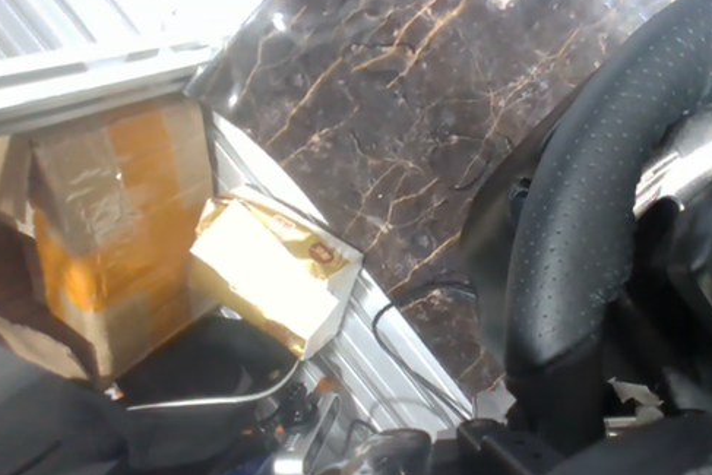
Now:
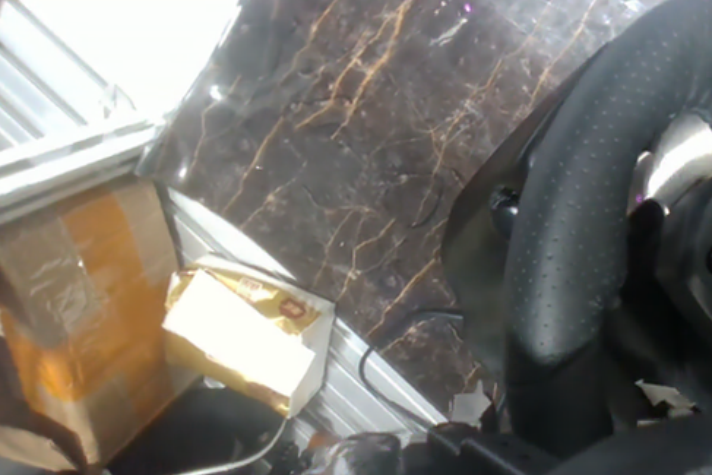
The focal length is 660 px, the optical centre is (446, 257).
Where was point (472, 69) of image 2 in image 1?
[546, 36]
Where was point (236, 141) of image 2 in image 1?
[290, 74]
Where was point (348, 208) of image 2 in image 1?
[392, 160]
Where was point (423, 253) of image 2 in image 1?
[460, 218]
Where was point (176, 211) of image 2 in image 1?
[218, 137]
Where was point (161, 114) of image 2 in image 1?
[220, 37]
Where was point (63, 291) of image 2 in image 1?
[99, 201]
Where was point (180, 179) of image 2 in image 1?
[229, 105]
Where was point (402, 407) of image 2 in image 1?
[412, 367]
